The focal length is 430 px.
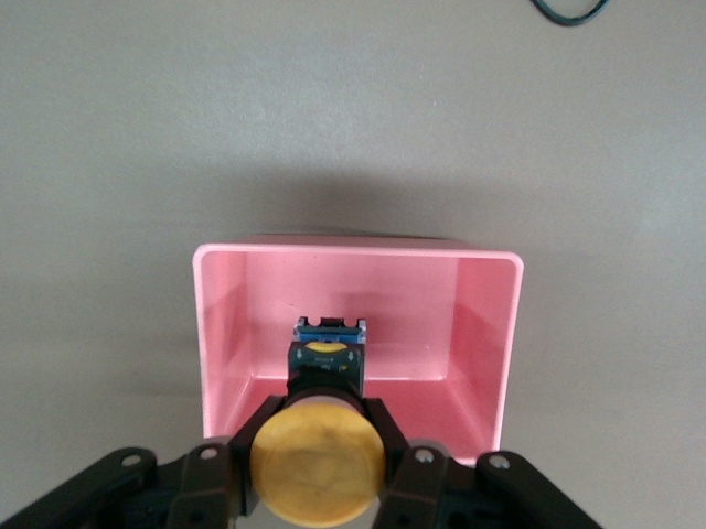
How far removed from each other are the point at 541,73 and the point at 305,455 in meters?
0.236

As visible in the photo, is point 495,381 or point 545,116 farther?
point 545,116

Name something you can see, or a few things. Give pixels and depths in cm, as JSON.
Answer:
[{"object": "pink box", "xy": [480, 331], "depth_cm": 23.0}, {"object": "yellow cap", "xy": [318, 465], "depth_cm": 11.7}]

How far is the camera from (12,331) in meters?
0.256

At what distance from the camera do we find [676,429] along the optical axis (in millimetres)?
301

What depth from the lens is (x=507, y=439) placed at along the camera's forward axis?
295mm

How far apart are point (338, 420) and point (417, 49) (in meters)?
0.203

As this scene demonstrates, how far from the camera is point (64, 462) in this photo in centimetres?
27.8

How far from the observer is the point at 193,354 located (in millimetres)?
267

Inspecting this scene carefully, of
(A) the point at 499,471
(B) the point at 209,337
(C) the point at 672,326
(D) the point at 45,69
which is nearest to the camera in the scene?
(A) the point at 499,471

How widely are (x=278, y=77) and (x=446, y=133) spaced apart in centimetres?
9.9

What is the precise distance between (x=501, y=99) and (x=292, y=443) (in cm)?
21.6

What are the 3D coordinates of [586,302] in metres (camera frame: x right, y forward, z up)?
(0.149, 0.274, -0.024)

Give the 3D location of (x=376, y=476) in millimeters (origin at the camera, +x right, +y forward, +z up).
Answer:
(6, 119, -59)

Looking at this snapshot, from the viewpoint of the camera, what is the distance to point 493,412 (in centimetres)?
21.4

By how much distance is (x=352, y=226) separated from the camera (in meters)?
0.254

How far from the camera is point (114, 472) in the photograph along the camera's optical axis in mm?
103

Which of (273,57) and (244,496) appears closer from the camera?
(244,496)
